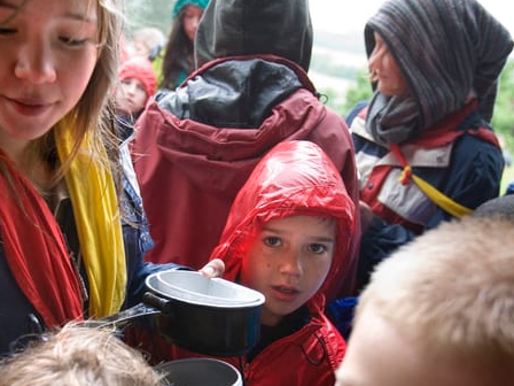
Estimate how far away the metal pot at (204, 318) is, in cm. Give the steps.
Endpoints: (143, 298), (259, 330)
Actual size ≈ 21.9 cm
Size in the image = √((259 - 143)² + (330 - 298)²) = 120 px
Focal length ≈ 570 px
Distance from the camera = focal length · actual size / size in the image = 570 · 21.9 / 120 = 104.0 cm
